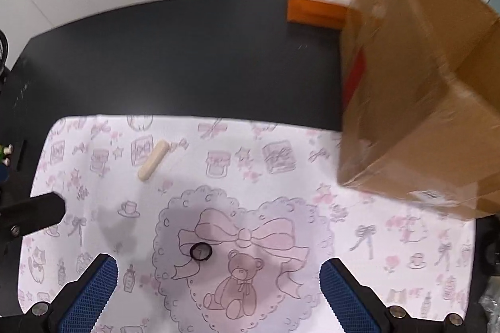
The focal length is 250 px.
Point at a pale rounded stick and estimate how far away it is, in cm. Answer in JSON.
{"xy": [162, 147], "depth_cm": 33.0}
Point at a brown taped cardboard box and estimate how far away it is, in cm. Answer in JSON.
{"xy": [419, 107], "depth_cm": 11.1}
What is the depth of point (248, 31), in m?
0.37
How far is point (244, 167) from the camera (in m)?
0.31
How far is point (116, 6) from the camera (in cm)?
108.1
